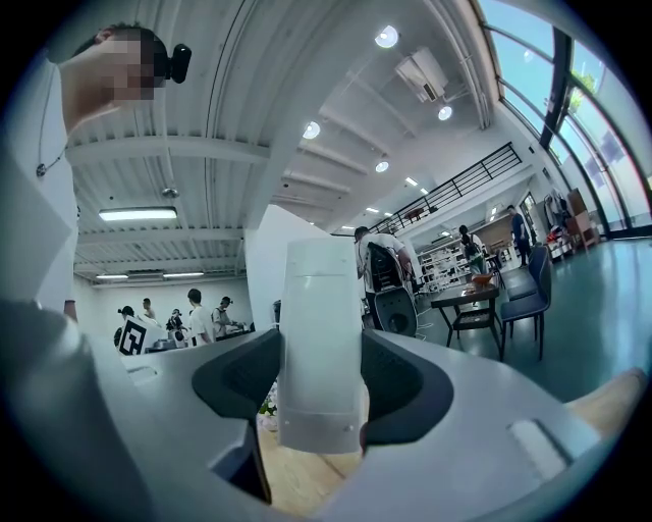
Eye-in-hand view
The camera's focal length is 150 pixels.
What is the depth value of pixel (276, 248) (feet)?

10.2ft from the camera.

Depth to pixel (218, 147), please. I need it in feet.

Depth: 3.6ft.

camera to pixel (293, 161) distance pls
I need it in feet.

Pixel (293, 161) sits about 17.0ft away.

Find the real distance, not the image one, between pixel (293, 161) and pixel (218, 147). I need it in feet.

My estimate is 15.8ft.

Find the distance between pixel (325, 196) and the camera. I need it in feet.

About 25.0ft.

